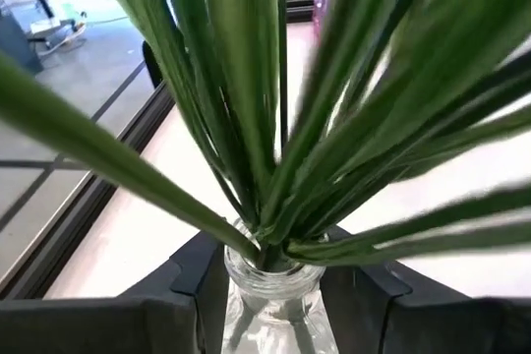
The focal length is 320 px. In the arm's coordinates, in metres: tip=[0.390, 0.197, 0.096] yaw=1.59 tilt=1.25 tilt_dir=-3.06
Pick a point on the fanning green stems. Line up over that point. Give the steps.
Fanning green stems: at (250, 117)
Going straight down, the gripper lands at: (290, 326)
Offset right in the image ≈ 0.001 m
Offset up in the image ≈ -0.012 m (as if seen from straight overhead; perspective puts the point's pixel above the landing spot)
Image right, in the arm's axes = (cos(yaw), sin(yaw)) = (cos(1.59), sin(1.59)) = (-0.019, 1.000)
Image up, in the arm's axes = (-sin(yaw), cos(yaw)) = (-1.000, -0.019)
Move = offset right × image right + offset up × image up = 0.001 × (-0.019, 1.000) + (-0.012) × (-1.000, -0.019) = (0.012, 0.001) m
Goal = tip + move = (0.390, 0.197) + (0.012, 0.001) = (0.402, 0.198) m
Distance to move = √(0.012² + 0.001²) = 0.012 m
Lined up before the move (within 0.02 m)? 0.012 < 0.02, so yes
